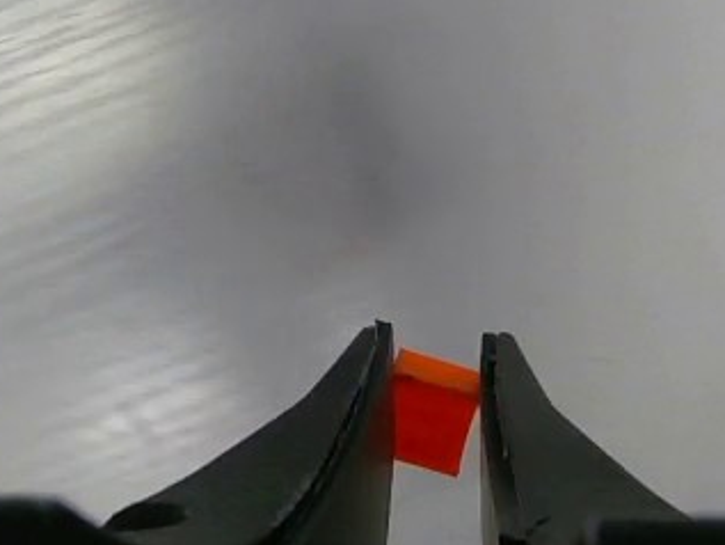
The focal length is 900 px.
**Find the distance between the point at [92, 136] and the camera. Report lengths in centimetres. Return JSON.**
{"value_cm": 19.2}

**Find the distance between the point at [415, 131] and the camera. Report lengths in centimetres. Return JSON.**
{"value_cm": 20.0}

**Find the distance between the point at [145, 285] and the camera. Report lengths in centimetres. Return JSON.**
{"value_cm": 20.2}

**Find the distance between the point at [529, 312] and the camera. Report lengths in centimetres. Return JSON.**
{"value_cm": 21.7}

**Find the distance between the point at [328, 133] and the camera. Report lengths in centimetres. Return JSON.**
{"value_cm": 19.8}

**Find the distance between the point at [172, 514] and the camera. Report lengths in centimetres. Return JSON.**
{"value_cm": 7.7}

